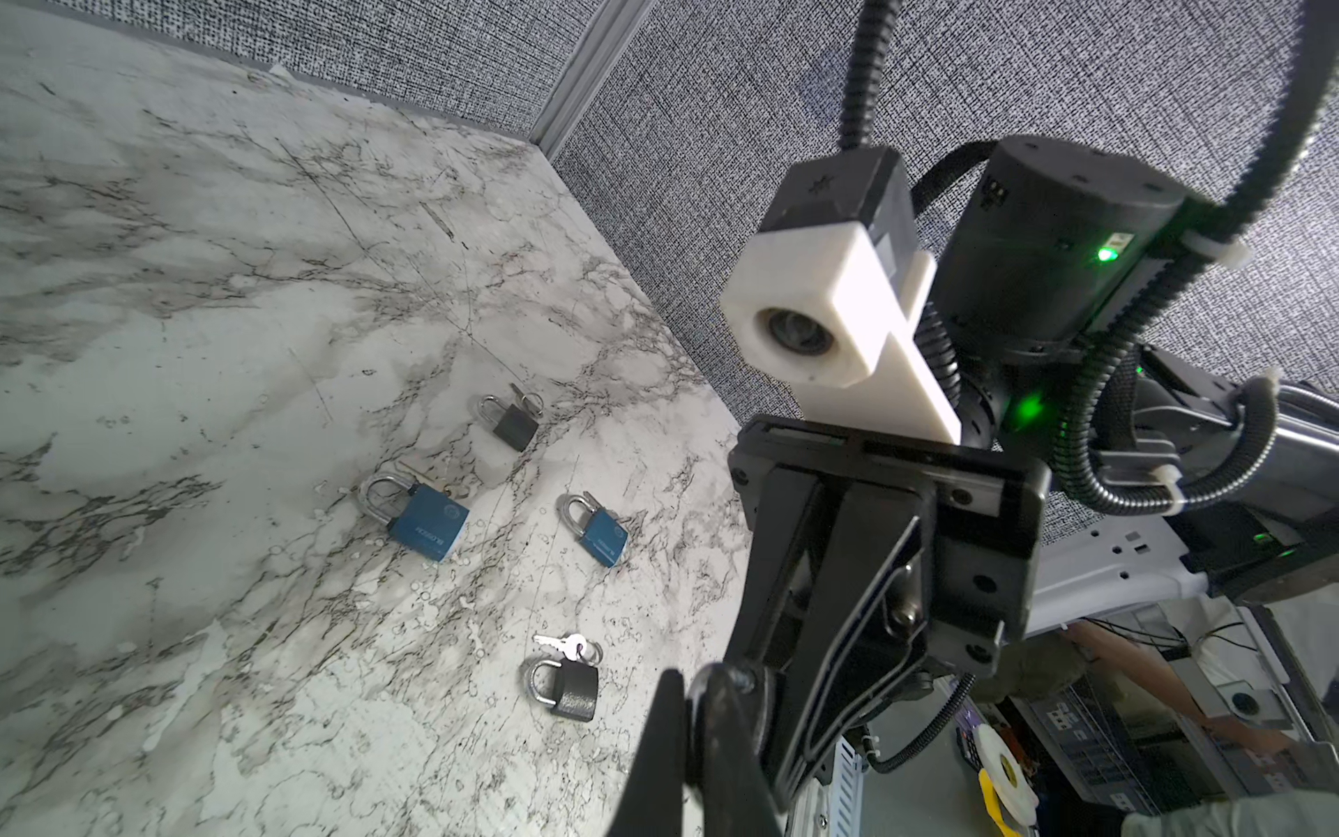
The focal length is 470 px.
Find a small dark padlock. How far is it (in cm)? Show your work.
Position in the image: (574, 678)
Endpoints: (527, 683), (597, 693)
Size in the image = sqrt((597 - 527)^2 + (693 - 683)^2) = 71 px
Actual size: about 4.6 cm
Distance from the camera = focal length * actual size / size in the image = 470 * 4.6 / 71 = 30.5 cm
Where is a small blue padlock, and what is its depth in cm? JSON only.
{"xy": [429, 524], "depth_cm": 29.3}
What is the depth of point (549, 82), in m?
0.69
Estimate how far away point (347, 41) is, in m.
0.47
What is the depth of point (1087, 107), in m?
0.53
